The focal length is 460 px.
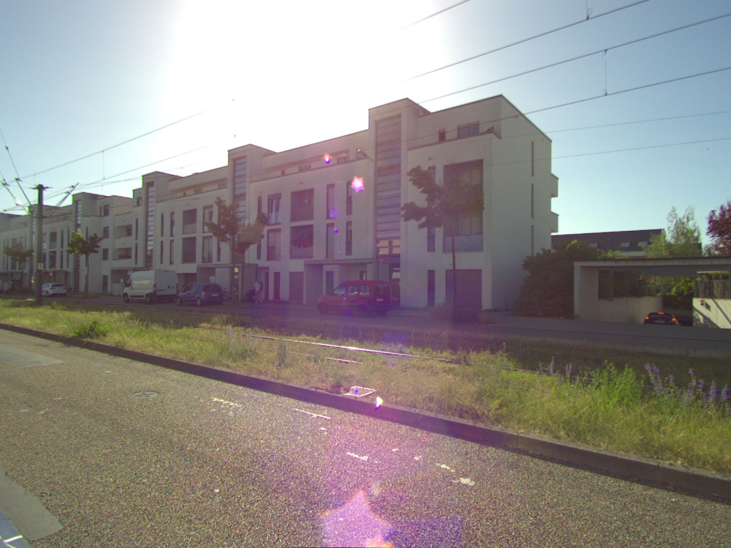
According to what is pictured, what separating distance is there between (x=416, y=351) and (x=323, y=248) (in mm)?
23728

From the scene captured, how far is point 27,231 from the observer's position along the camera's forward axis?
6905 centimetres

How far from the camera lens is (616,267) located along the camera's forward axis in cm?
2223

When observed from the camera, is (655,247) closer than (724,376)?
No

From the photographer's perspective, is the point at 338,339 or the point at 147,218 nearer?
the point at 338,339

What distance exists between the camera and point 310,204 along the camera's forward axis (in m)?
36.3

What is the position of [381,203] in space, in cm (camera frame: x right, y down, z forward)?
(107, -476, 3179)

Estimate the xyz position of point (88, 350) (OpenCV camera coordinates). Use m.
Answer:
(-5.74, 1.55, 9.13)

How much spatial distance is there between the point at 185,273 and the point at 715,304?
135 ft

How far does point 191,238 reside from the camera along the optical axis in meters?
43.7

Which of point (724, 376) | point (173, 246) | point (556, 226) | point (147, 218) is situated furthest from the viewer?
point (147, 218)

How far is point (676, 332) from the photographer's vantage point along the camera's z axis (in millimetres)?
16222

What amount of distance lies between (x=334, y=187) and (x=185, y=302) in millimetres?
13007

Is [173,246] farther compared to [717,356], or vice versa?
[173,246]

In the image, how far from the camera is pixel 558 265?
23.7 meters

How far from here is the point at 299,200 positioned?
36380mm

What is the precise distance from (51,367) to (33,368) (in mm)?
288

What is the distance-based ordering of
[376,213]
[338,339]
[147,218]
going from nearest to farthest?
[338,339]
[376,213]
[147,218]

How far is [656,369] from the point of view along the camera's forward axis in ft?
27.6

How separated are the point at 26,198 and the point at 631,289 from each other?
1401 inches

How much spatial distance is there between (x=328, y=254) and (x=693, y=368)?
26313mm

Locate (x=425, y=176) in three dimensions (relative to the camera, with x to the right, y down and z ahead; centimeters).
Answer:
(242, -387, 1888)

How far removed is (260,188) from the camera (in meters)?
37.8
